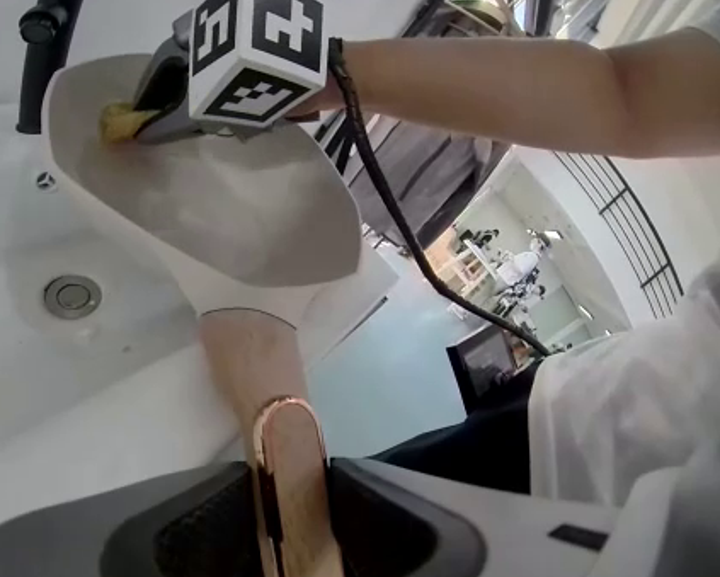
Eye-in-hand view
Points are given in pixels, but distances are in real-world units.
<question>How far do you reckon the spot at [130, 138] is from the spot at [431, 159]? Reply in plain English.</question>
<answer>The distance is about 733 mm.</answer>
<question>Which object lies further away from the lens, the spot at [431, 159] or the spot at [50, 359]? Reply in plain English.</question>
<answer>Probably the spot at [431, 159].</answer>
<question>2000 mm: is the spot at [467, 259] farther than that from the camera? Reply YES or NO.</question>
<answer>YES.</answer>
<question>the spot at [172, 123] further from lens than the spot at [68, 436]
Reply YES or NO.</question>
<answer>YES.</answer>
